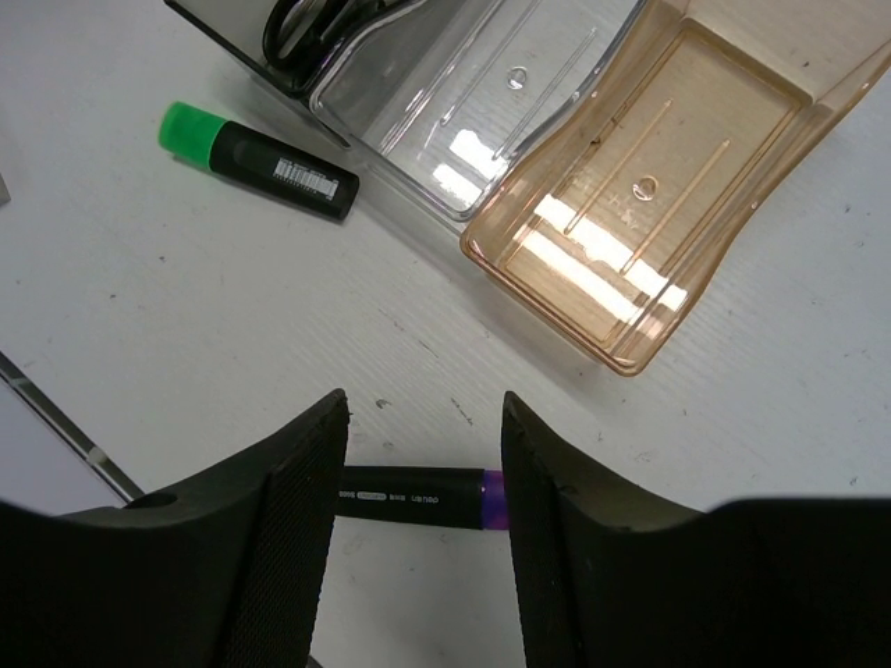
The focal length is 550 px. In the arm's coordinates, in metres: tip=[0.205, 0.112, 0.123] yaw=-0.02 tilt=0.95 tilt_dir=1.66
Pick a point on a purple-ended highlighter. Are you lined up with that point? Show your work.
Purple-ended highlighter: pixel (435, 497)
Where the gripper would land, going straight down: (468, 390)
Gap right in the picture ≈ -0.014 m
Gap up in the picture ≈ -0.048 m
Picture right, in the arm's axes = (cos(yaw), sin(yaw)) = (cos(-0.02), sin(-0.02)) = (1.000, -0.020)
Picture up, in the arm's axes = (-sin(yaw), cos(yaw)) = (0.020, 1.000)
Move = gap right × picture right + gap up × picture up = -0.014 × (1.000, -0.020) + (-0.048) × (0.020, 1.000) = (-0.015, -0.048) m
Goal = tip + move = (0.205, 0.112) + (-0.015, -0.048) = (0.190, 0.064) m
Length of the move = √((-0.015)² + (-0.048)²) = 0.050 m
Lined up (within 0.02 m)? 0.050 ≥ 0.02, so no
